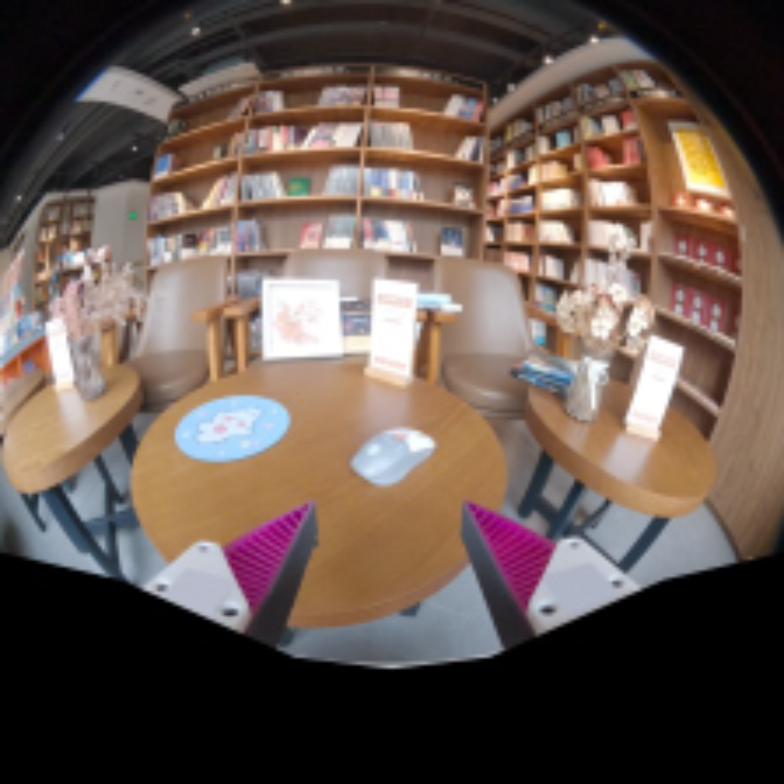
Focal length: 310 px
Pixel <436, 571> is 0 mm above the table.
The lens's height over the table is 262 mm.
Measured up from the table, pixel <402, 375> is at 20 mm.
